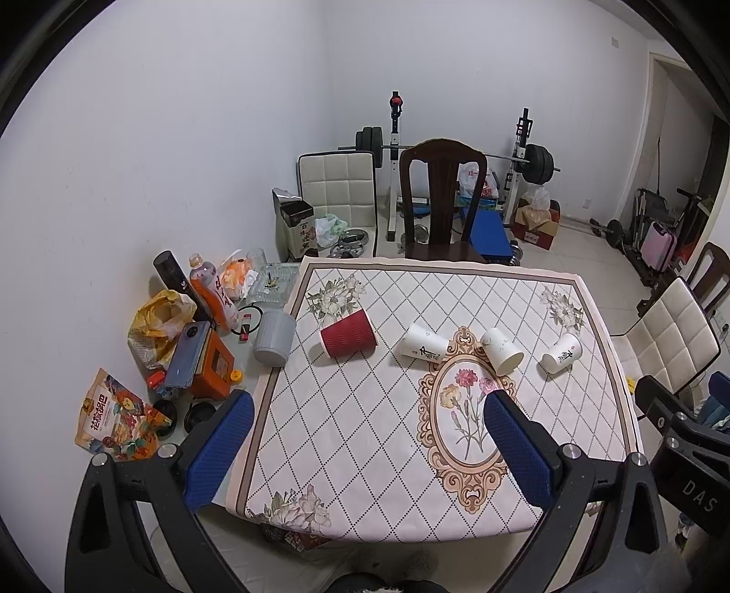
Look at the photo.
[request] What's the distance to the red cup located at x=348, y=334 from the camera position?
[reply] 57.2 cm
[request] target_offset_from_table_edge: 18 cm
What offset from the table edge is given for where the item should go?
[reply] The given offset from the table edge is 18 cm.
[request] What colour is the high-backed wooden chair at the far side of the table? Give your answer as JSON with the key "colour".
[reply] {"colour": "dark brown"}
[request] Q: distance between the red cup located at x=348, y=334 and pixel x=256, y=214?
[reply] 72.9 cm
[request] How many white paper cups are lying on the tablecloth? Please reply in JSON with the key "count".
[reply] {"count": 3}
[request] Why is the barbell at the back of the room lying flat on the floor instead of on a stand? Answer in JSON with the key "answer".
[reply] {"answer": "It isn't lying on the floor; the barbell at the back is resting up on a rack."}
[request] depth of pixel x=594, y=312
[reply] 64.3 cm
